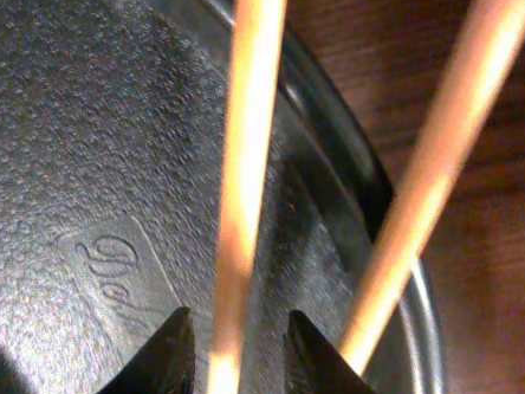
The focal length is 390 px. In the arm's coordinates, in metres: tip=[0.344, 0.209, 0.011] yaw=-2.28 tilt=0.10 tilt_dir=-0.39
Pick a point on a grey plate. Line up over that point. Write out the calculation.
Grey plate: at (44, 86)
Where the gripper would land: (236, 323)
Offset right in the image: about -0.047 m
Offset up in the image: about 0.057 m
Image right, in the arm's axes = (cos(yaw), sin(yaw)) = (cos(-2.28), sin(-2.28)) = (-0.651, -0.759)
Image up, in the arm's axes = (-sin(yaw), cos(yaw)) = (0.759, -0.651)
Move = offset right * image right + offset up * image up = -0.047 * (-0.651, -0.759) + 0.057 * (0.759, -0.651) = (0.074, -0.001) m
New position = tip + move = (0.344, 0.209) + (0.074, -0.001) = (0.418, 0.208) m
Length of the move = sqrt(0.074^2 + (-0.001)^2) = 0.074 m
Lined up before moving (within 0.02 m)? 0.074 >= 0.02, so no
